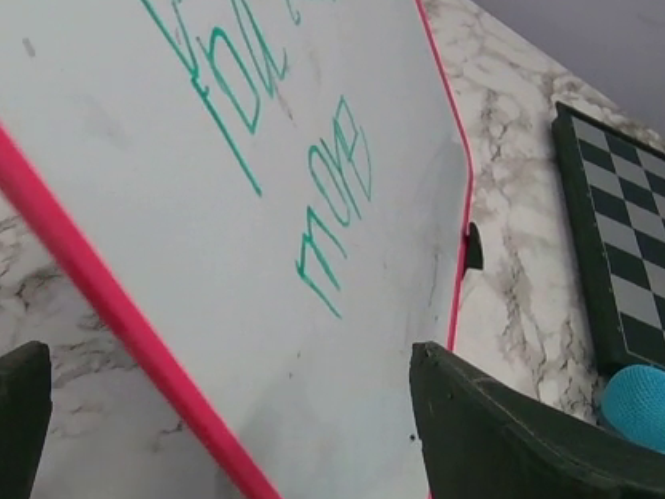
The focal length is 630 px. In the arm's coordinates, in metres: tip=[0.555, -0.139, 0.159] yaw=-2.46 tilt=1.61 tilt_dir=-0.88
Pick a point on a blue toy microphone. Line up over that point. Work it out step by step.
Blue toy microphone: at (653, 405)
Going straight down, the gripper lands at: (221, 376)
Error right in the image ~ 0.271 m
Error up in the image ~ 0.092 m, after correcting for the viewing angle (in raw pixels, the point is below the landing spot)
Image right, in the arm's axes = (cos(yaw), sin(yaw)) = (cos(-2.46), sin(-2.46)) = (-0.777, -0.630)
Image up, in the arm's axes = (-sin(yaw), cos(yaw)) = (0.630, -0.777)
Move = error right * image right + error up * image up = 0.271 * (-0.777, -0.630) + 0.092 * (0.630, -0.777) = (-0.153, -0.242) m
Goal = tip + move = (0.555, -0.139) + (-0.153, -0.242) = (0.402, -0.381) m
Distance to move = sqrt((-0.153)**2 + (-0.242)**2) = 0.286 m
Lined up to begin with (within 0.02 m)? 0.286 >= 0.02, so no
